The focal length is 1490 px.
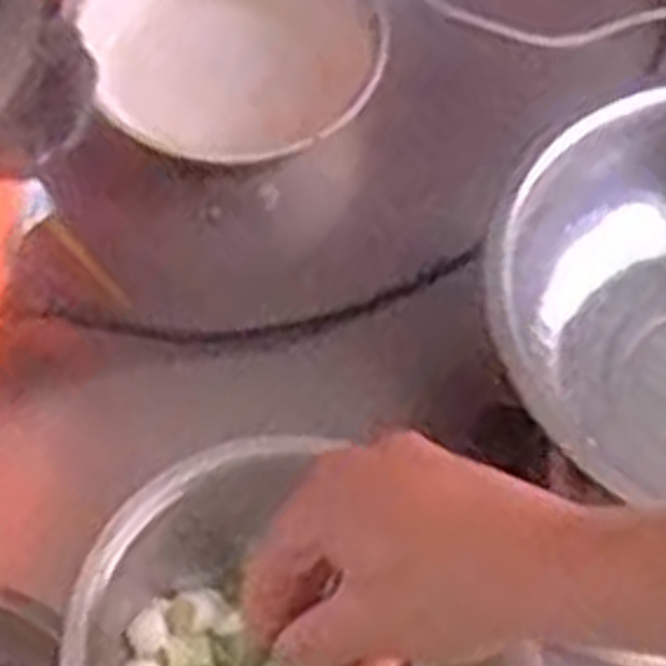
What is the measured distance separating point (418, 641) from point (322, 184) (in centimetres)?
35.6

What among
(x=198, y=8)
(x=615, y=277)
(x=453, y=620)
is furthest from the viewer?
(x=198, y=8)

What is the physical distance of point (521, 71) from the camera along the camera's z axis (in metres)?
0.875

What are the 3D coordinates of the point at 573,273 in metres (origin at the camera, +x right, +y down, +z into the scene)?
(0.113, -0.027, 0.722)

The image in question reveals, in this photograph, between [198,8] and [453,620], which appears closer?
[453,620]

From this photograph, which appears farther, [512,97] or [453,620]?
[512,97]

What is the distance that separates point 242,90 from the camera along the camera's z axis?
812 millimetres

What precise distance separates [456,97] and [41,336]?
0.270 meters

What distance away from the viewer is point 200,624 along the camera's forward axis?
2.169 ft

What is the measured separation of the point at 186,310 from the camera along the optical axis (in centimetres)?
77.8

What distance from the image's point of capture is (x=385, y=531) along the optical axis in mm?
524

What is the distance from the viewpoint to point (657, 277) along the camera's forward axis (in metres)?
0.726

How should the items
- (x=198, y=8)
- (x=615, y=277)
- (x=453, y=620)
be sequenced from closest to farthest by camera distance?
(x=453, y=620) → (x=615, y=277) → (x=198, y=8)

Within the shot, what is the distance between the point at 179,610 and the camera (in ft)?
2.139

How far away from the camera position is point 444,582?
51.2 cm

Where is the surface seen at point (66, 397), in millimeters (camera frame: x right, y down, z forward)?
(-137, 33, 762)

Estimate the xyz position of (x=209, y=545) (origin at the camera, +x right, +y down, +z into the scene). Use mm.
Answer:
(-57, 98, 682)

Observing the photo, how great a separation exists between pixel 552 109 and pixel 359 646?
0.431 metres

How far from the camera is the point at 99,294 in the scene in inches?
29.73

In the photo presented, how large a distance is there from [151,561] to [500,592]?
20.7cm

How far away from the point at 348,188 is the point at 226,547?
0.768 ft

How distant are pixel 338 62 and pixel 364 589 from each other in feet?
1.243
